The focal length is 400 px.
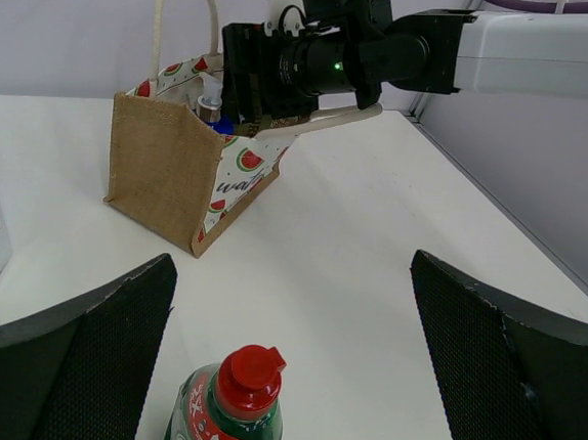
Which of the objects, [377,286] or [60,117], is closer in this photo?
[377,286]

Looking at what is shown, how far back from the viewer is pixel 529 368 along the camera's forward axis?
0.253 feet

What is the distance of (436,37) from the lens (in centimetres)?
30.3

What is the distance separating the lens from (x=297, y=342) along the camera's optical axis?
425mm

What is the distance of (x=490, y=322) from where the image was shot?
0.092 metres

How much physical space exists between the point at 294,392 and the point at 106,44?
1.854 feet

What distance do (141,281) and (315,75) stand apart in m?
0.290

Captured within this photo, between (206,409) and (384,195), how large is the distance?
0.531 m

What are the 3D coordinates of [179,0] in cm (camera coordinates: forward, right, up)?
(60.4, -17.5, 33.5)

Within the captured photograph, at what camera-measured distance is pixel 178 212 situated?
0.447 m

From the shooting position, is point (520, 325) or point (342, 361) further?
point (342, 361)

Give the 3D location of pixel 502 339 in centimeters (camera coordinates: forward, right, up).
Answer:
(8.7, 4.5, -2.6)

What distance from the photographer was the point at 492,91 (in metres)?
0.302

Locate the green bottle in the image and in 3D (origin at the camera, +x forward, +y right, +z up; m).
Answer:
(227, 411), at (0.183, -0.030, -0.088)

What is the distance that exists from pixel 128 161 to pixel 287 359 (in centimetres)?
27.5

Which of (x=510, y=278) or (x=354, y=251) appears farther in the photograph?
(x=510, y=278)

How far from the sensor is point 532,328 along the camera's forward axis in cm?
7.9

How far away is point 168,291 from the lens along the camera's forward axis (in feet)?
0.474
